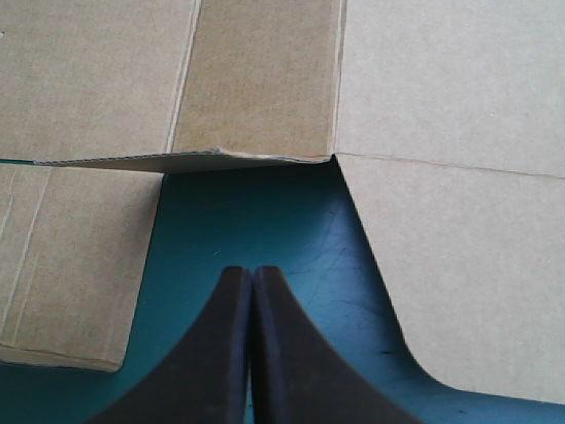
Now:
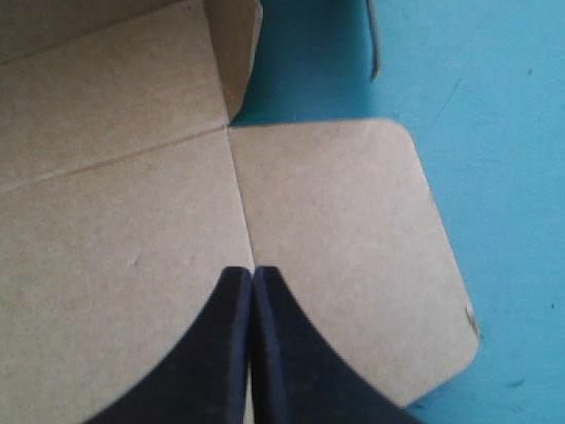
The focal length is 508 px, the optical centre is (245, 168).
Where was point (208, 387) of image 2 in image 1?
on the gripper
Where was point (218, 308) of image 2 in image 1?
on the gripper
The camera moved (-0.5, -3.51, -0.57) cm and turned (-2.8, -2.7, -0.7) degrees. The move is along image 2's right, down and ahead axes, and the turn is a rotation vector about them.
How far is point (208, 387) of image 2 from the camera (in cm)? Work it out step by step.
Match in image 1: it moves with the camera, so can't triangulate
Depth ≈ 7.2 cm
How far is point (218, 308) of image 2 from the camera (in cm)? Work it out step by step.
Match in image 1: it moves with the camera, so can't triangulate
Depth ≈ 9.6 cm
